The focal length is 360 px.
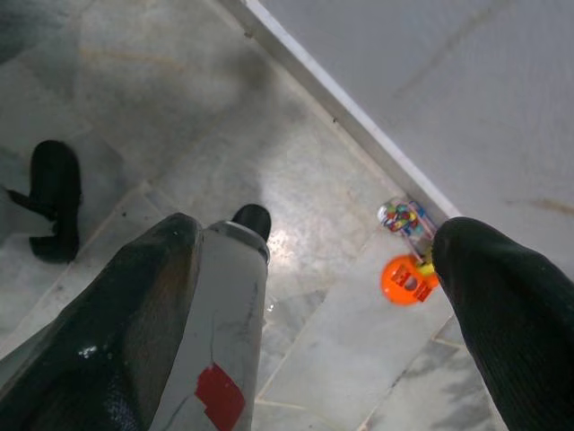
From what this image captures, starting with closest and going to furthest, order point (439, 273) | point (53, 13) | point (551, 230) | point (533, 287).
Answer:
point (533, 287) → point (439, 273) → point (551, 230) → point (53, 13)

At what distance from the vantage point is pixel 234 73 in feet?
1.99

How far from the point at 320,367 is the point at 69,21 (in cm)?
72.6

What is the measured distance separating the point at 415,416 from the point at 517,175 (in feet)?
1.76

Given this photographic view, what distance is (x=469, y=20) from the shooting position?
0.833ft

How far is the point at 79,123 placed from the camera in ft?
1.96

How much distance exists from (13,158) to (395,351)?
74.2cm

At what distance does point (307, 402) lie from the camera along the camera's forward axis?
2.188 feet

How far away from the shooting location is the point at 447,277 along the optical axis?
0.10m

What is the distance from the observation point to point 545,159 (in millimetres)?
310

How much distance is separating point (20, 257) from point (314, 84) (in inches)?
22.13

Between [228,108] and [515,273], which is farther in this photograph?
[228,108]

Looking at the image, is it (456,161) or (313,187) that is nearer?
(456,161)

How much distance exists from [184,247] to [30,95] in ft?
2.20

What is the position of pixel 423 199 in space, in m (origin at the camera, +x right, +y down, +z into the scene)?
(0.221, -0.019, 0.591)

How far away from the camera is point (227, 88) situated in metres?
0.61

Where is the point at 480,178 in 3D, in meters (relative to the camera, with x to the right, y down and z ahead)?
(0.225, -0.038, 0.422)

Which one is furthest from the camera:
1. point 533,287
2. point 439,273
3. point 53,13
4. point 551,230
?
point 53,13

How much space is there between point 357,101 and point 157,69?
1.096 feet

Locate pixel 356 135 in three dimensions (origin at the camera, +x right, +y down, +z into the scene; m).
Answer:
(0.114, -0.126, 0.603)

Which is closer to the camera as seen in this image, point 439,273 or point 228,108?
point 439,273

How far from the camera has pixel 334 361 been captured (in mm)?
663

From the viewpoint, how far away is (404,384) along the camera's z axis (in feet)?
2.23
